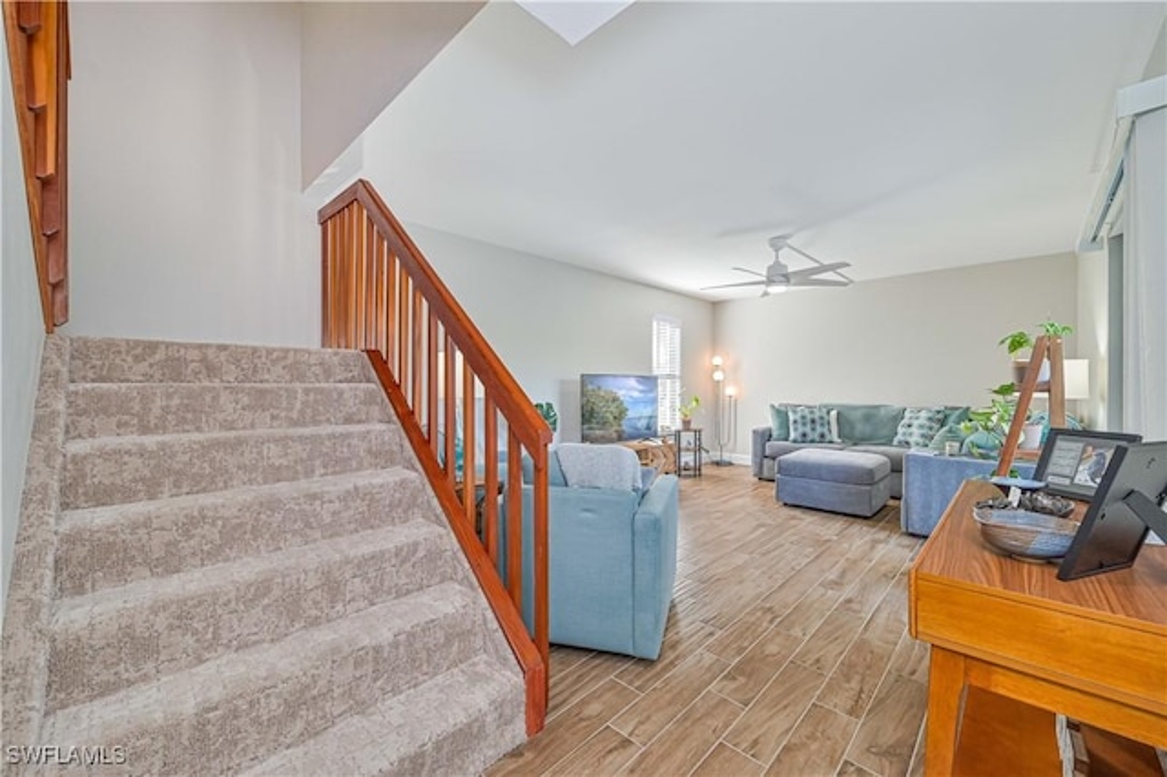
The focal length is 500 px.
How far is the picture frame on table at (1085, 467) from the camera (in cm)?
138.2
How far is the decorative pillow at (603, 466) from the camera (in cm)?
223.8
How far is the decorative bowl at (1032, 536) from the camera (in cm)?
110.5
